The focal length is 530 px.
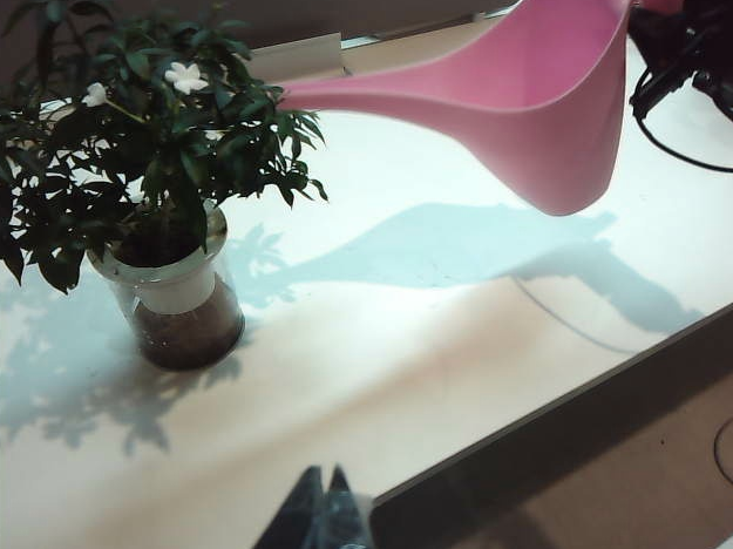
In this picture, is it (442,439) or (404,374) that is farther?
(404,374)

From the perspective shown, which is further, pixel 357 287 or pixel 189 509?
pixel 357 287

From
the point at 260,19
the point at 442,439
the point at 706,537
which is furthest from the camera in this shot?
the point at 706,537

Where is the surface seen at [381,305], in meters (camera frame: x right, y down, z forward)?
(0.017, 0.034, 0.581)

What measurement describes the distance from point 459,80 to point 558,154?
0.11 meters

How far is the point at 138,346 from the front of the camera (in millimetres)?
536

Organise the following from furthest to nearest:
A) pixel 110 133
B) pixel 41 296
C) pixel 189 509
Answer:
pixel 41 296 > pixel 189 509 > pixel 110 133

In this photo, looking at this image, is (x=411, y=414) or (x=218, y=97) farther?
(x=411, y=414)

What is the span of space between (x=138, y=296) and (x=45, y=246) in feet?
0.45

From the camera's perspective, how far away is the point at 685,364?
1.31m

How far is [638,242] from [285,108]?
49.2 cm

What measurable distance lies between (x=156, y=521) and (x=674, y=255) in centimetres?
62.4

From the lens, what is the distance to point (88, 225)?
1.050 ft

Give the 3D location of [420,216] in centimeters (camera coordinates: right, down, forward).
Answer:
(6.9, -7.4, 67.6)

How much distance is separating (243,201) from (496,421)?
40.9 cm

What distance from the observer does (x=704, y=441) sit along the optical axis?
46.54 inches

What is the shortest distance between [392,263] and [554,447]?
0.77 meters

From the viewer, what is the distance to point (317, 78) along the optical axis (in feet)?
2.93

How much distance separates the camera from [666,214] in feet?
2.28

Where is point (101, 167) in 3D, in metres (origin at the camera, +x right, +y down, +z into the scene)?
(-0.163, -0.066, 0.332)

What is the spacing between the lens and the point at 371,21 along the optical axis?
0.92m

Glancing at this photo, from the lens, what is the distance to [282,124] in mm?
352

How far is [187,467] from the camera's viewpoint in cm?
46.0
